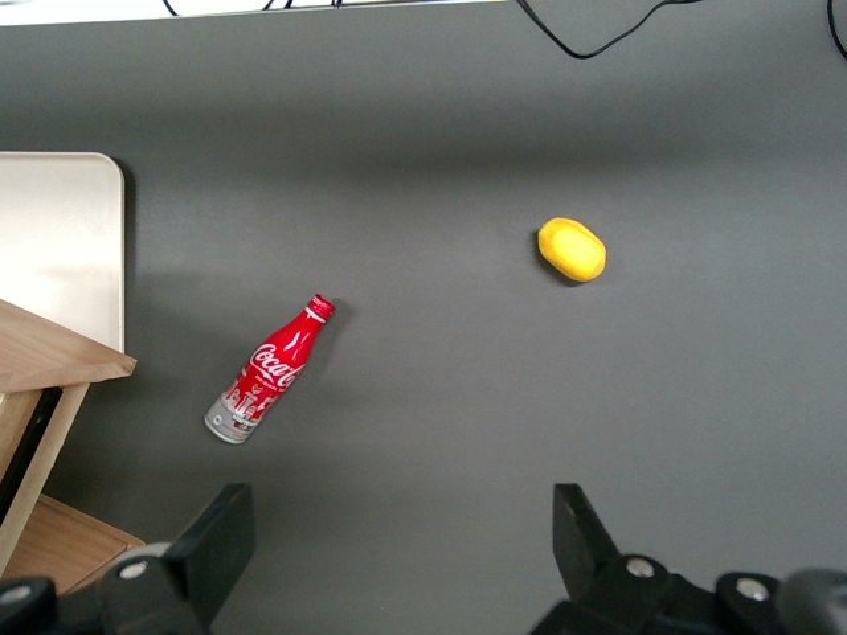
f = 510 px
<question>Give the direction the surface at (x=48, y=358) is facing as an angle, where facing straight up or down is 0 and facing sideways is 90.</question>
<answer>88 deg</answer>
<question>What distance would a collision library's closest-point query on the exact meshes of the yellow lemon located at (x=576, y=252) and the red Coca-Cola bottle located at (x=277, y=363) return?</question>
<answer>24cm</answer>
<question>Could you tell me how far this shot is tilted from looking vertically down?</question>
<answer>2 deg</answer>
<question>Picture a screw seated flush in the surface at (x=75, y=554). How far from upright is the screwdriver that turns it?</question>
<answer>88 deg</answer>
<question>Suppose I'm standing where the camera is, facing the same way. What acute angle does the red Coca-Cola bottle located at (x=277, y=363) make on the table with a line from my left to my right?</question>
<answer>50 deg</answer>
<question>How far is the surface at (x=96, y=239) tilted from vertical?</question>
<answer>90 deg</answer>
